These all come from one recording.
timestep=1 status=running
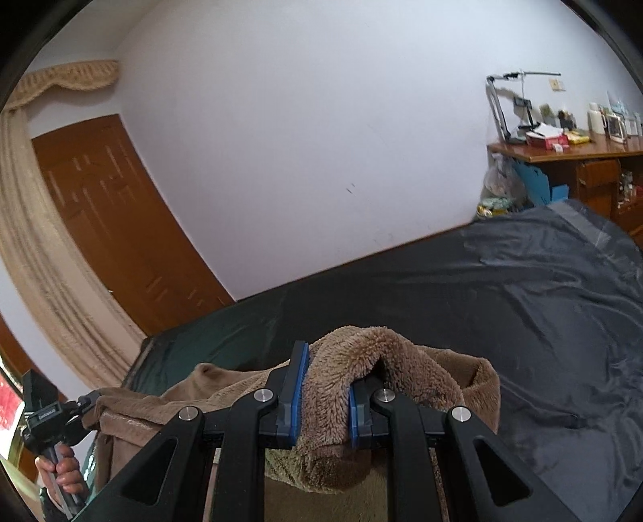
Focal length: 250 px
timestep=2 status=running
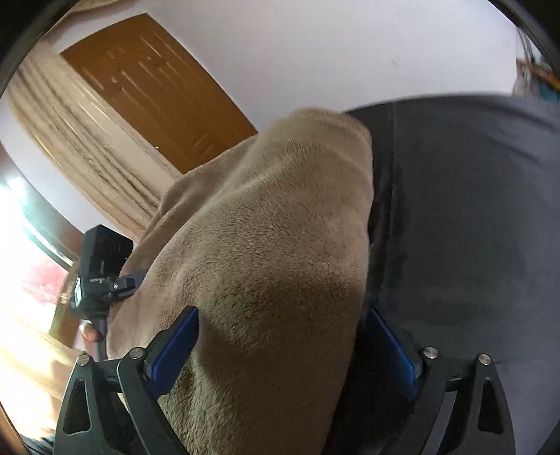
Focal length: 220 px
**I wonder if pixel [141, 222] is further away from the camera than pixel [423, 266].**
yes

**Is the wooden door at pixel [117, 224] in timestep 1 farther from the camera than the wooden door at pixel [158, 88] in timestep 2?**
yes

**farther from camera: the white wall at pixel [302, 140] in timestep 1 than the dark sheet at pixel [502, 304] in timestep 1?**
yes

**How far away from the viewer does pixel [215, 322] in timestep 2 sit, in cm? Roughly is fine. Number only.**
10

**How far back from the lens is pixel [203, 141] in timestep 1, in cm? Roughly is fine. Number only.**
116

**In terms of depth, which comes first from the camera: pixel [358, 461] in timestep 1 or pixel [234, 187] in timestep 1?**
pixel [358, 461] in timestep 1

